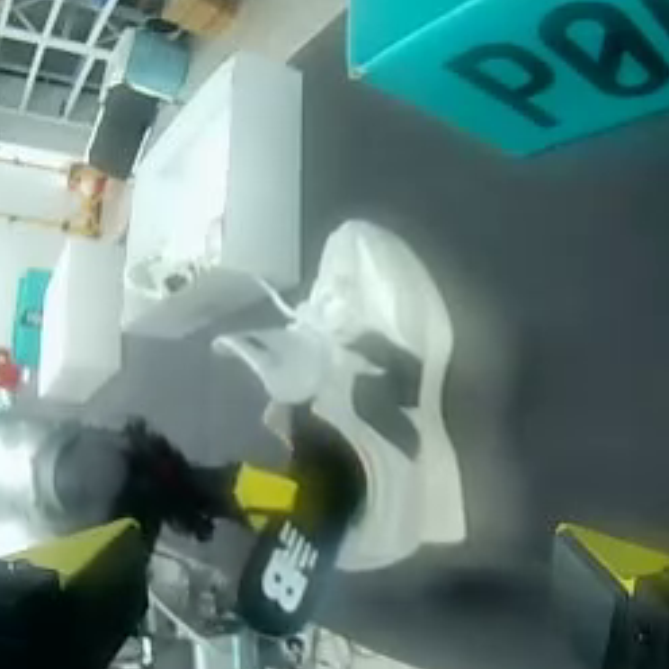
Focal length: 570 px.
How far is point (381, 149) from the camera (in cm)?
54.2
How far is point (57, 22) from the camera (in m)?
3.421
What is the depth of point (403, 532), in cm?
38.5
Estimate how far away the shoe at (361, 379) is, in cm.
45.2
